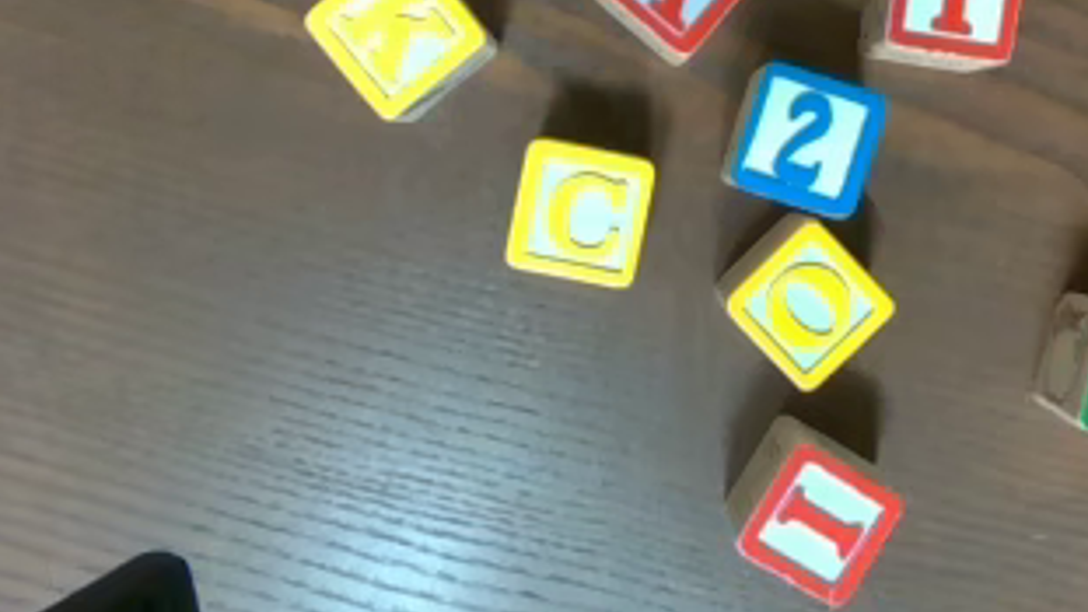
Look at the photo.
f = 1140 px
> Jaw opening for the blue-lettered cube seen at (x=813, y=117), in millimeters?
31 mm
> Jaw opening for the yellow block seen at (x=585, y=187), in millimeters?
29 mm
> How far back from the lens is the blue-lettered cube seen at (x=813, y=117), in millimeters?
259 mm
> The blue-lettered cube seen at (x=813, y=117) is how far from the yellow block seen at (x=585, y=187), in millimeters?
54 mm
